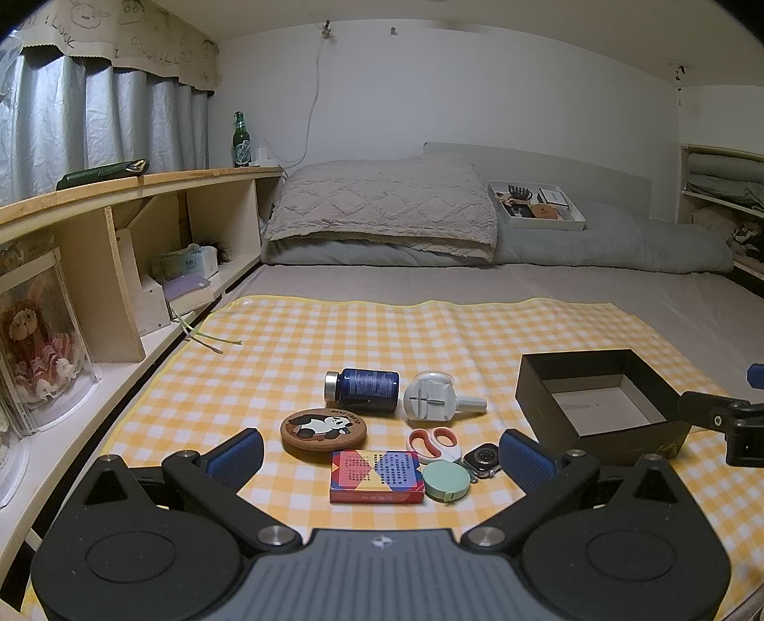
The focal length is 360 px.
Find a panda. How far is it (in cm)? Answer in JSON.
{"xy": [309, 425], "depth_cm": 39.4}
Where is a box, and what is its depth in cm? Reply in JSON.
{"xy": [603, 404], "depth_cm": 44.7}
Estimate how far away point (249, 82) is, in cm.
106.4
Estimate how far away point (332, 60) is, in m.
1.05
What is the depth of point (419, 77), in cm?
109.2
